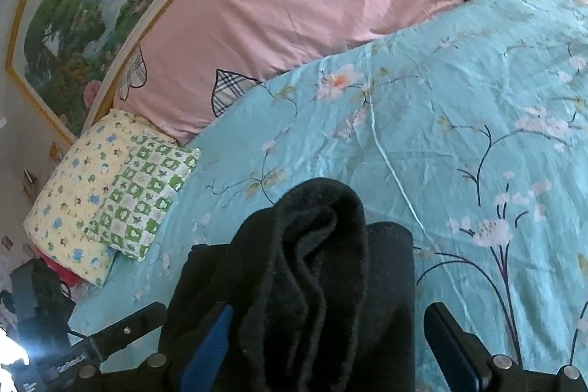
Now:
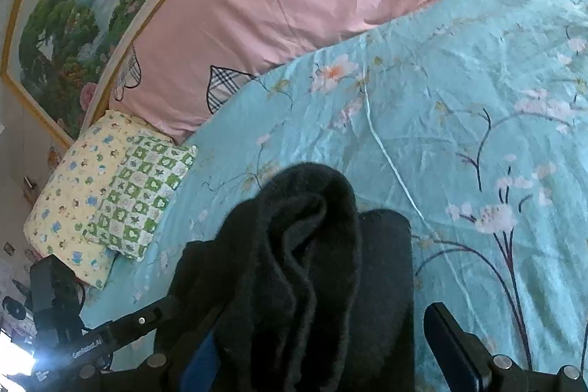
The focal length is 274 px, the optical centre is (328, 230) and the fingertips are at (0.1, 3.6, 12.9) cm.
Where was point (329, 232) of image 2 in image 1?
[337, 242]
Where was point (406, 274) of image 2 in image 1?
[408, 283]
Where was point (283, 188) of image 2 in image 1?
[298, 201]
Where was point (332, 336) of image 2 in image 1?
[341, 339]
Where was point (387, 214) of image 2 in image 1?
[392, 227]
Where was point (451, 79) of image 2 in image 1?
[454, 93]
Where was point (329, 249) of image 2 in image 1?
[339, 259]
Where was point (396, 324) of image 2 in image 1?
[399, 329]
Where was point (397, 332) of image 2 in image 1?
[399, 337]
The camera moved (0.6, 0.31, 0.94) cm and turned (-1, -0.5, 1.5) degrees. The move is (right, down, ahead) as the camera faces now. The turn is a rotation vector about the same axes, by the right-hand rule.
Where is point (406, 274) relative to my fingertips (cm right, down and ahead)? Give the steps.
In image 1: (408, 283)
Lens distortion: small
Corrected for the turn = (408, 283) rotated by (1, 0.5, -1.5) degrees = (412, 276)
Parallax in x = 412 − 406 = 6 px, too small to triangulate
Depth by eye ≈ 12.7 cm
Right of the camera = (x − centre x) × depth / focal length = (406 − 328) × 12.7 / 274 = 3.6 cm
Down from the camera = (y − centre y) × depth / focal length = (274 − 230) × 12.7 / 274 = 2.0 cm
From the fingertips = (right, down, depth) − fingertips = (3.6, 2.0, 12.7) − (0.1, 3.6, 12.9) = (3.5, -1.6, -0.2) cm
If I closed now, would that point be between the fingertips? maybe
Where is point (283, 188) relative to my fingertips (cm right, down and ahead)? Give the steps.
In image 1: (298, 201)
Lens distortion: small
Corrected for the turn = (298, 201) rotated by (1, 0.5, -1.5) degrees = (300, 197)
Parallax in x = 300 − 283 = 17 px
Pixels from centre = 300 − 328 = -28 px
Depth = (focal length × move right − pixels from centre × move ahead) / parallax = (274 × 0.6 − (-28) × 0.94) / 17 = (164.4 − (-26.32)) / 17 = 190.72 / 17 = 11.2 cm
Right of the camera = (x − centre x) × depth / focal length = (283 − 328) × 11.2 / 274 = -1.8 cm
Down from the camera = (y − centre y) × depth / focal length = (188 − 230) × 11.2 / 274 = -1.7 cm
From the fingertips = (right, down, depth) − fingertips = (-1.8, -1.7, 11.2) − (0.1, 3.6, 12.9) = (-1.9, -5.3, -1.7) cm
If I closed now, would that point be between the fingertips? no
